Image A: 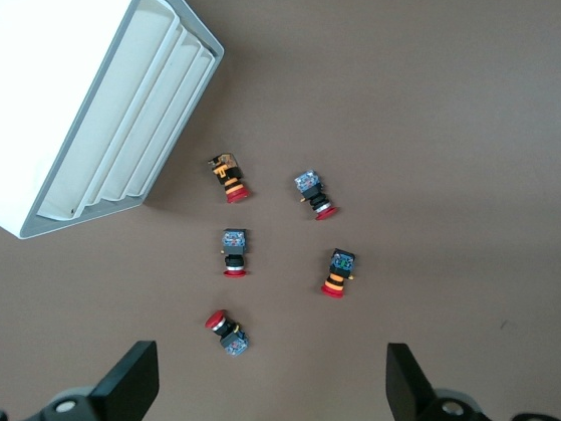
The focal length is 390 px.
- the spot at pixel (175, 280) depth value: 67.7cm
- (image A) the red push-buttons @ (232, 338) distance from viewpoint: 66.3cm
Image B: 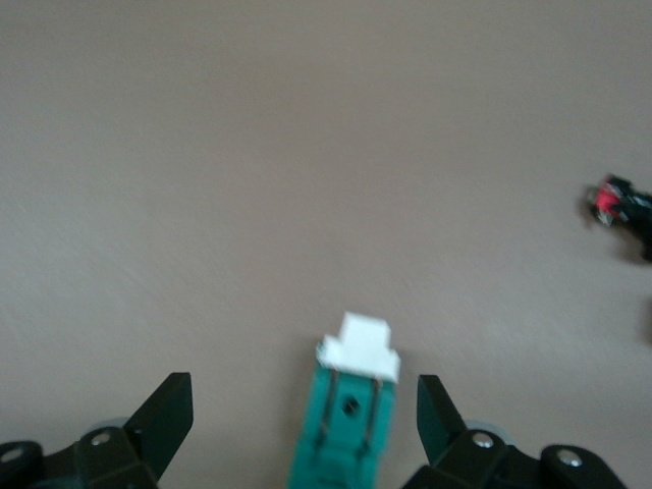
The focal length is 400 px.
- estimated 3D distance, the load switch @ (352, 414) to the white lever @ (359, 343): 3.3cm
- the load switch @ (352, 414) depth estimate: 19.0cm
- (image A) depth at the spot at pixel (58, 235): 68.1cm
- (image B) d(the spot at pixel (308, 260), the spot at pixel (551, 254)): 16.8cm
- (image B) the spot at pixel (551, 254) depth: 27.1cm
